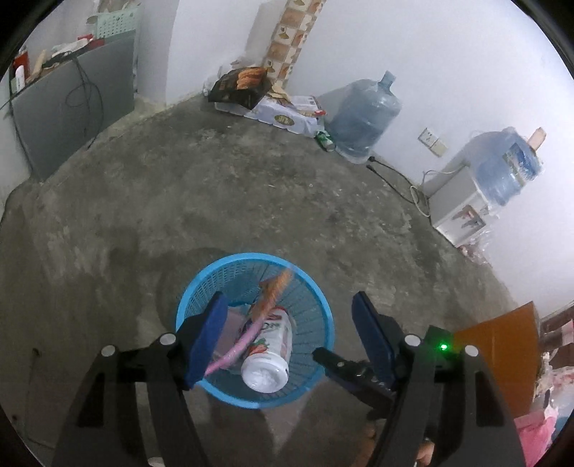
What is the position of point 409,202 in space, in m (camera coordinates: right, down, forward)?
(0.654, -0.211, 1.042)

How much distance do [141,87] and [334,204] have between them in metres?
1.093

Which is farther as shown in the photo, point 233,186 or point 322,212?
point 322,212

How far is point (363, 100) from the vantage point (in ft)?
2.573

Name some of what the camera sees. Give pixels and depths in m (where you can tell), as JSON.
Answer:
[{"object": "orange-and-pink snack packet", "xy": [274, 289]}, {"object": "orange board", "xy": [502, 345]}, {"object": "white dispenser", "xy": [462, 204], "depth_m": 0.852}, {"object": "round blue mesh basket", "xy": [248, 257]}, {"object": "floor cable", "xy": [391, 186]}, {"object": "grey cabinet", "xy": [72, 107]}]

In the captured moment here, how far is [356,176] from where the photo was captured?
0.960 metres

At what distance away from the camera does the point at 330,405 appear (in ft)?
1.550

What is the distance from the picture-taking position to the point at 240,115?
90.4 cm

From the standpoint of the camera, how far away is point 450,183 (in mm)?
982

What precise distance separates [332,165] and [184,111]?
2.406 feet

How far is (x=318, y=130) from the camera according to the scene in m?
0.963

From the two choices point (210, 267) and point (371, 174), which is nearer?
point (210, 267)

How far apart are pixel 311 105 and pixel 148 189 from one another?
0.865 meters

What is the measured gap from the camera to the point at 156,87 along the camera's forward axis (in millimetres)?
703

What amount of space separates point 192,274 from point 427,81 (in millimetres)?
1296

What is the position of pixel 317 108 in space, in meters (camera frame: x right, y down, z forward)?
(0.153, -0.677, 0.971)

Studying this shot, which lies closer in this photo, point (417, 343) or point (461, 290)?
point (417, 343)

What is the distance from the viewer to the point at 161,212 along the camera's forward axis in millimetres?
568
